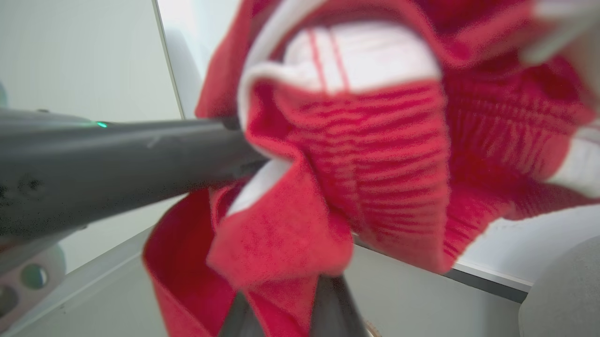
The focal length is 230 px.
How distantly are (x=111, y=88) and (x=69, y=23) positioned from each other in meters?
0.166

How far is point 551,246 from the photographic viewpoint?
1.546 ft

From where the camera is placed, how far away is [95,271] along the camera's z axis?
2.338 ft

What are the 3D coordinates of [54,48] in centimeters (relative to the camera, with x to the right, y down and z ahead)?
(-58.5, -32.9, 49.9)

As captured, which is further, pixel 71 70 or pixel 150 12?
pixel 150 12

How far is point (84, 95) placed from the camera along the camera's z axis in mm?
571

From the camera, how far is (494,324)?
1.665 ft

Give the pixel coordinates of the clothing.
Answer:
[304, 154]

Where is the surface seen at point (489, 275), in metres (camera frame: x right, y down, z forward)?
(0.488, 0.230, 0.564)

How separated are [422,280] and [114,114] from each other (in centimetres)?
100.3

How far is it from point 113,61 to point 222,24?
0.333m

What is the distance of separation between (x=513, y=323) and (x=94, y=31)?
1266 mm

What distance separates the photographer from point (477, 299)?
567 mm

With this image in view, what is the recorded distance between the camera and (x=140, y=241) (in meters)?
0.784

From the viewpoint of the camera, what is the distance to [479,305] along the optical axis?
1.811ft

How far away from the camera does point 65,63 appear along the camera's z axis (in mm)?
524
